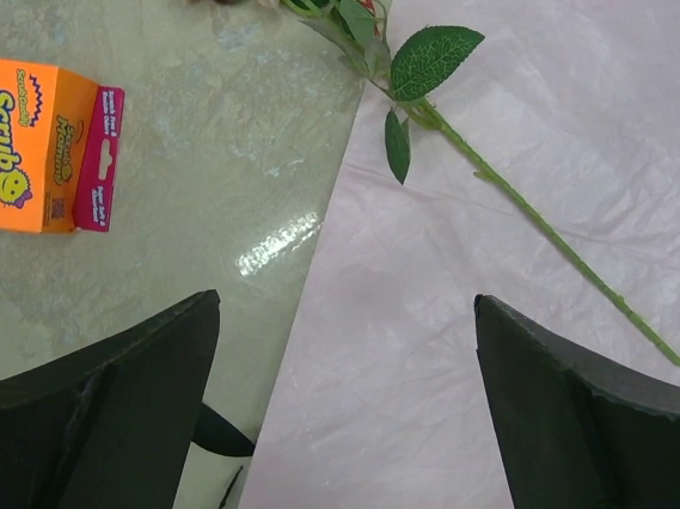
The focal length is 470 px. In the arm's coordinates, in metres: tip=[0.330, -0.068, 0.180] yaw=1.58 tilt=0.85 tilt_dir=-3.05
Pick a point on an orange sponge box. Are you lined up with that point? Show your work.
Orange sponge box: at (41, 145)
Where the gripper would land, going straight down: (376, 264)
Gap right in the image: about -0.202 m
Gap up in the image: about 0.073 m
Image right, in the arm's axes = (cos(yaw), sin(yaw)) = (cos(1.58), sin(1.58)) = (-0.009, 1.000)
Image up, in the arm's axes = (-sin(yaw), cos(yaw)) = (-1.000, -0.009)
Move = gap right * image right + gap up * image up = -0.202 * (-0.009, 1.000) + 0.073 * (-1.000, -0.009) = (-0.071, -0.203) m
Goal = tip + move = (0.330, -0.068) + (-0.071, -0.203) = (0.259, -0.271) m
Length of the move = sqrt((-0.071)^2 + (-0.203)^2) = 0.215 m
Lined up (within 0.02 m)? 0.215 >= 0.02, so no
